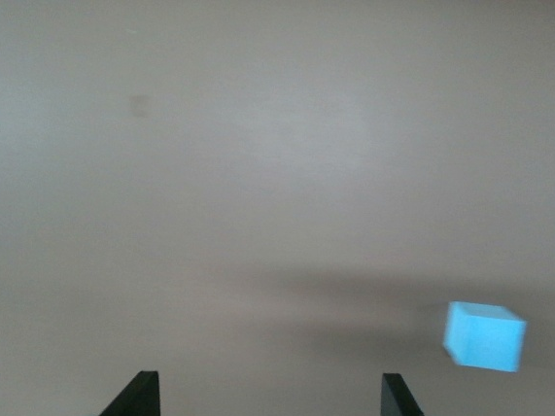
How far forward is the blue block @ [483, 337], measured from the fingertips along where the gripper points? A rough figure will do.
Roughly 0.26 meters.
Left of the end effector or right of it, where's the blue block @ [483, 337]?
My answer: right.
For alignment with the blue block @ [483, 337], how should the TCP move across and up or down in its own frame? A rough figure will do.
Shift 0.23 meters right and 0.08 meters down.
